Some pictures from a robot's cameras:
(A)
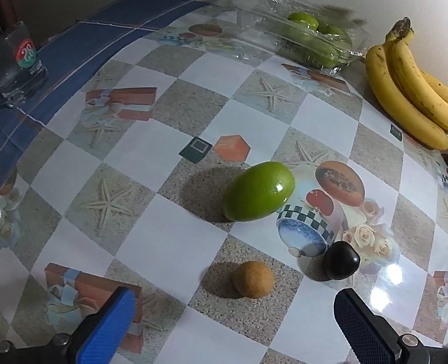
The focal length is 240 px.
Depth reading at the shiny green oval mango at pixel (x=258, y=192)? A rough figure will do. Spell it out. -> Sixteen centimetres.
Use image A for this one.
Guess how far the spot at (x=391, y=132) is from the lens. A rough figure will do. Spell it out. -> Twenty-four centimetres.
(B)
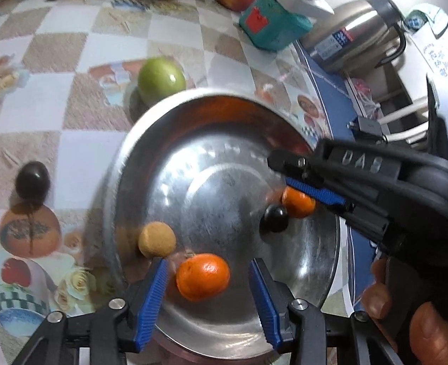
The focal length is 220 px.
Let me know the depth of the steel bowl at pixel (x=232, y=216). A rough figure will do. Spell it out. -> Nineteen centimetres.
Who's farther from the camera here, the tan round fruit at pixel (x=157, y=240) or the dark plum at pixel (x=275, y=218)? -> The dark plum.
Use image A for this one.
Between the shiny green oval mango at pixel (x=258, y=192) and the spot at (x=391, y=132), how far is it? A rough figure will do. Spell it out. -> Twenty-two centimetres.
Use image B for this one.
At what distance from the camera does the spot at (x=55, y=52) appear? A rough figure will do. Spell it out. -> Fourteen centimetres.
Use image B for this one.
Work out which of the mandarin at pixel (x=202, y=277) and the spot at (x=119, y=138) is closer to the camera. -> The mandarin at pixel (x=202, y=277).
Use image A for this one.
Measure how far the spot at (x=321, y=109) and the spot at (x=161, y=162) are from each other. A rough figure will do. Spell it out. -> Eighteen centimetres.
